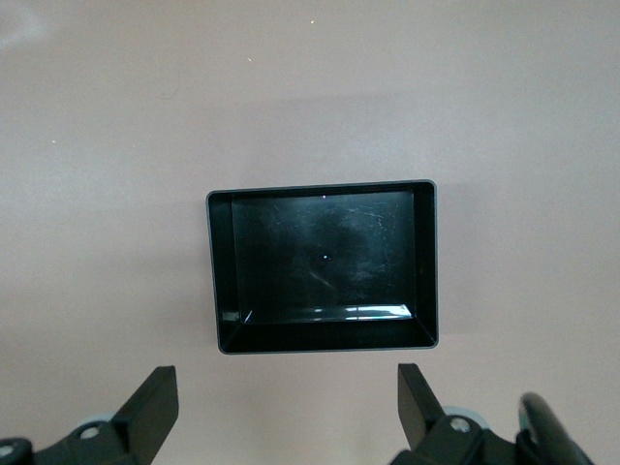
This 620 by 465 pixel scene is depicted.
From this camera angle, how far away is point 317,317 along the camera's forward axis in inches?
25.20

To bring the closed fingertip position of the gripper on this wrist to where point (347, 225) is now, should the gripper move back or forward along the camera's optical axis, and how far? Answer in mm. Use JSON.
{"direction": "forward", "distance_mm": 455}

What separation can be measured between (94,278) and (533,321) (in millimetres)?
755

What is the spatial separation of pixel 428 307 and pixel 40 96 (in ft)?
2.37

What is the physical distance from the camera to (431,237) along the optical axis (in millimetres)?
551

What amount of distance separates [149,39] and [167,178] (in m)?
0.23

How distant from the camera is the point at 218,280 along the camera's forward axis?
0.57m

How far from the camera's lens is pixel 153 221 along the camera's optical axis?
63.8 cm

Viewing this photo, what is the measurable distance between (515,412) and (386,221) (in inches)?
15.77

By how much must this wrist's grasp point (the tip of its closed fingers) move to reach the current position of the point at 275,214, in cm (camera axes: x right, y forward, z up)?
(-5.0, 45.9, 9.2)

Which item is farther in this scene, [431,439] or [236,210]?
[236,210]

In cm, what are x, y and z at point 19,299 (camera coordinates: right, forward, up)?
(-52.5, 66.6, -11.8)

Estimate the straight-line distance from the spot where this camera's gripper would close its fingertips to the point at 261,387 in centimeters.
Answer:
54.5

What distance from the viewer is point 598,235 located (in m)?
0.60

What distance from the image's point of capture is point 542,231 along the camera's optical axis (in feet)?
1.98

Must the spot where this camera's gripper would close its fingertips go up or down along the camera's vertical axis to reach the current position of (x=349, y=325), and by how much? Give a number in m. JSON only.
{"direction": "down", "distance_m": 0.091}

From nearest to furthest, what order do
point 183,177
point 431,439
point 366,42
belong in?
point 431,439 → point 366,42 → point 183,177

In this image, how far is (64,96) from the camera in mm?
620

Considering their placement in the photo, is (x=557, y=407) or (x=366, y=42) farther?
(x=557, y=407)

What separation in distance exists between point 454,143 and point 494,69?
0.13m

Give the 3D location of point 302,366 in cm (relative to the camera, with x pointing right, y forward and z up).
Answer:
(-1.7, 65.2, -23.1)

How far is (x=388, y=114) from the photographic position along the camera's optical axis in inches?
23.43

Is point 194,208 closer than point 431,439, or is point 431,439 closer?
point 431,439

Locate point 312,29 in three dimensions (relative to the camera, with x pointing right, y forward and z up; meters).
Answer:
(0.000, 0.587, 0.322)

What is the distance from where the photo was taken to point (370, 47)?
58.5cm

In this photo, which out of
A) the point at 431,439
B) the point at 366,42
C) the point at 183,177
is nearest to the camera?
the point at 431,439

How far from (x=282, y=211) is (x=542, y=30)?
490 mm
